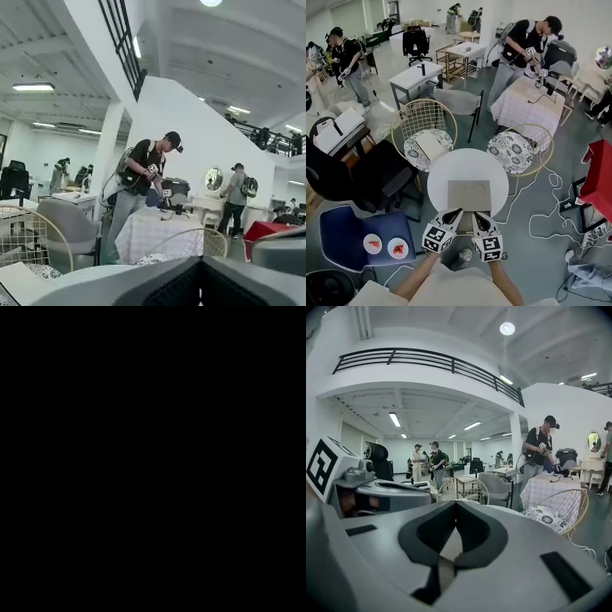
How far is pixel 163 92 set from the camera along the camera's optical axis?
397.7 cm

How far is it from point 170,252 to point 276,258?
1197mm

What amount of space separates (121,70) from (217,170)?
2860mm

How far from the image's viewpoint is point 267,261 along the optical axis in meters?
0.074

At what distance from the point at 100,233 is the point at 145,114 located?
3.258m

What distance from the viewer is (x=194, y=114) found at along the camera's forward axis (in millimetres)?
3800

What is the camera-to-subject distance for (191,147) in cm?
363.1

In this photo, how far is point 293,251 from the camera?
0.061 metres

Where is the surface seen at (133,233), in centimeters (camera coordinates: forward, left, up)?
(114.8, 16.8, -59.9)

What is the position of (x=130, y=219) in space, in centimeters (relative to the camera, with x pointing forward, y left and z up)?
(116.8, 18.4, -49.2)

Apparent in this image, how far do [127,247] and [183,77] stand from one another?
436.3 cm

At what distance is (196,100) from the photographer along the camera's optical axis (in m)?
3.874

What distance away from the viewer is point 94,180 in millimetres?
2823

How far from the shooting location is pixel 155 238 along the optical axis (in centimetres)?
111.6

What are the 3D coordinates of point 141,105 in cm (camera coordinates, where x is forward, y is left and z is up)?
(395.2, 29.9, 113.9)

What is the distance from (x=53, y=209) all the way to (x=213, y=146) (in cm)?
343.1

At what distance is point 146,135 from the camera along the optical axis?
3.783 meters

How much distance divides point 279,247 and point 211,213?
11.508 feet
